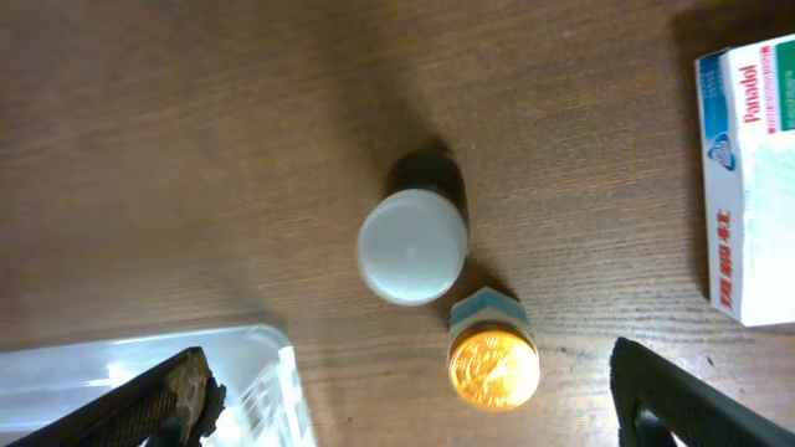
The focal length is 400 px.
If the two objects were actually the same size, which would look smaller in the image, the white-capped dark bottle at (414, 243) or the gold-capped bottle at (493, 360)? the gold-capped bottle
If the image were displayed upside down on a monitor, which of the gold-capped bottle at (493, 360) or the white-capped dark bottle at (414, 243) would a viewer see further up the screen? the gold-capped bottle
If the two objects were slid sideways until they lined up along the camera's line of sight, which would block the other from view, the white-capped dark bottle at (414, 243) or the gold-capped bottle at (493, 360)? the white-capped dark bottle
In standard image coordinates, is the x value of the white Panadol box at (749, 174) greater than half the image width? yes
Which border of the image, right or left, is farther from the white Panadol box at (749, 174)? left
